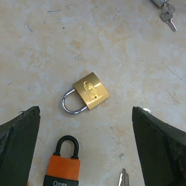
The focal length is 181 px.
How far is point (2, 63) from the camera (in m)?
0.293
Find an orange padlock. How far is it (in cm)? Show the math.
Position in the image: (64, 167)
Edge pixels: (49, 161), (80, 163)
Span in the image = √((80 − 49)² + (163 − 161)²) = 31 px
Physical span ≈ 4.1 cm
Depth = focal length × physical span ÷ span in the image = 181 × 4.1 ÷ 31 = 23.9 cm
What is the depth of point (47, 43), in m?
0.309
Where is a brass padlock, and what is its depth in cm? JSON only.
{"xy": [87, 92], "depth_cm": 27.5}
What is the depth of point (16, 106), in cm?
27.6
